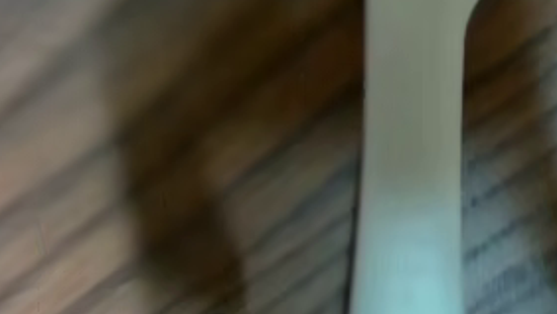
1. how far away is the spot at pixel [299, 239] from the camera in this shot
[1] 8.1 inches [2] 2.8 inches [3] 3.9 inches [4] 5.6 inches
3
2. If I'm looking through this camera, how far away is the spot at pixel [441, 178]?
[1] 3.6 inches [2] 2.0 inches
1
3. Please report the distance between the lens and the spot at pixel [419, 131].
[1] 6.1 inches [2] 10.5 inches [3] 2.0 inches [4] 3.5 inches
4
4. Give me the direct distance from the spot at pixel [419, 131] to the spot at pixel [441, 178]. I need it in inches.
0.3 inches
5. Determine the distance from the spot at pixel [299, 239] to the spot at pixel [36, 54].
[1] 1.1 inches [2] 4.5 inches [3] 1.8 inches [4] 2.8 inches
3
